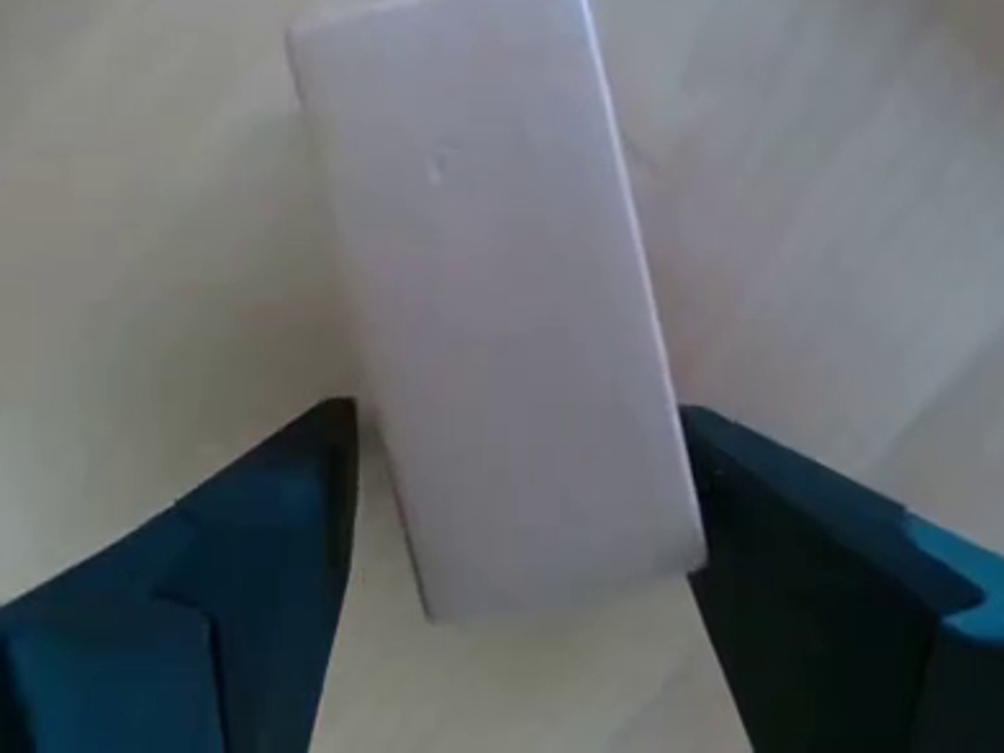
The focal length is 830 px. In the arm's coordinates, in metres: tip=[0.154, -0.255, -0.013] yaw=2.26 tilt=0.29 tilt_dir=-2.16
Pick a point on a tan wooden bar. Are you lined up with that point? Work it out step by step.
Tan wooden bar: pixel (499, 291)
Spot straight below the gripper: (526, 434)
Offset right in the picture ≈ -0.003 m
Offset up in the picture ≈ 0.021 m
Picture right, in the arm's axes = (cos(yaw), sin(yaw)) = (cos(2.26), sin(2.26)) = (-0.636, 0.772)
Picture up, in the arm's axes = (-sin(yaw), cos(yaw)) = (-0.772, -0.636)
Move = offset right * picture right + offset up * picture up = -0.003 * (-0.636, 0.772) + 0.021 * (-0.772, -0.636) = (-0.014, -0.016) m
New position = tip + move = (0.154, -0.255) + (-0.014, -0.016) = (0.140, -0.271) m
Distance to move = sqrt((-0.014)^2 + (-0.016)^2) = 0.021 m
Lined up (within 0.02 m)? 0.021 >= 0.02, so no
